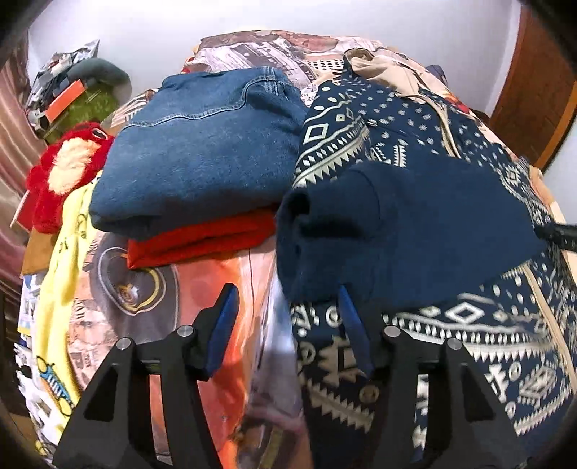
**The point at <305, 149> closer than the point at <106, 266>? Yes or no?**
yes

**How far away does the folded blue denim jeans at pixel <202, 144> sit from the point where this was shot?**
0.160 metres

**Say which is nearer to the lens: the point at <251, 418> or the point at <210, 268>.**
the point at <251, 418>

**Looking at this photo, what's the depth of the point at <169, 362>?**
0.055 metres

